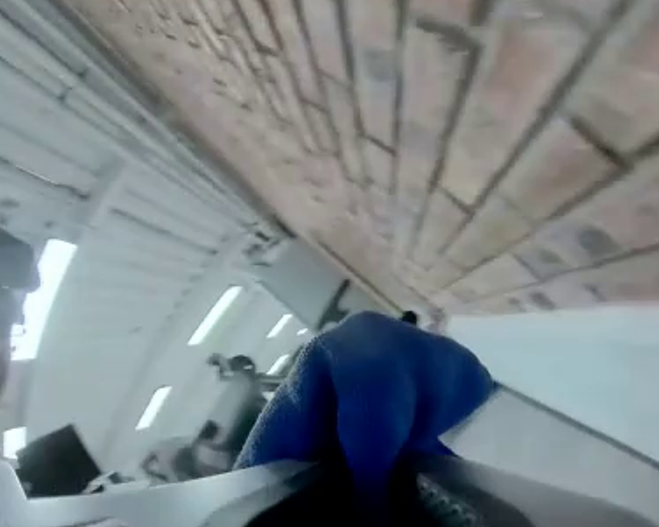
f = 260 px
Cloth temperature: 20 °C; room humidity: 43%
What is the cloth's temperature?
20 °C
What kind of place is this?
An indoor room with a brick wall
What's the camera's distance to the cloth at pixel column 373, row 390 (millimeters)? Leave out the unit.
87
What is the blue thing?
A piece of cloth
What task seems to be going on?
The gripper seems to be holding or moving a piece of fabric.
